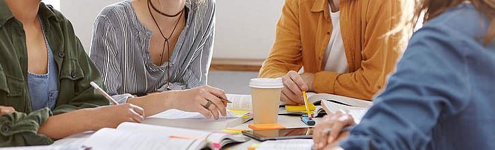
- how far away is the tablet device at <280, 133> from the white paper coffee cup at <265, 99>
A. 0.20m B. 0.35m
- A
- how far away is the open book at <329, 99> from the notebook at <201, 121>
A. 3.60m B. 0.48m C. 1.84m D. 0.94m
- B
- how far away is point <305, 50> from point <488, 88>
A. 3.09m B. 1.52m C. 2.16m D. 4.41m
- B
